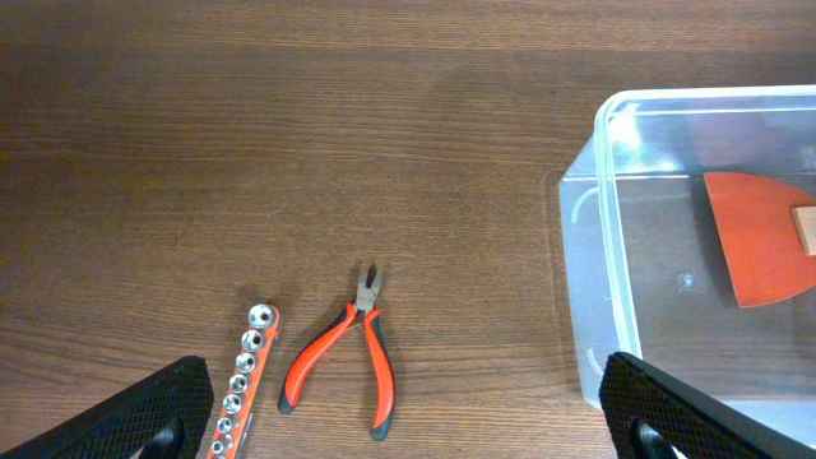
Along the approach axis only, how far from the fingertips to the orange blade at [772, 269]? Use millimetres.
About 172 mm along the axis.
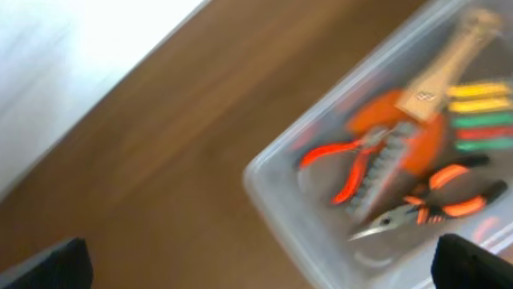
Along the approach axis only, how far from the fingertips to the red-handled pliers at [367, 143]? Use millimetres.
About 294 mm along the axis.
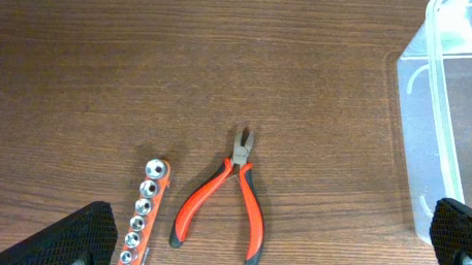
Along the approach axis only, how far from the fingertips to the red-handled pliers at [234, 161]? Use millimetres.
About 159 mm along the axis.
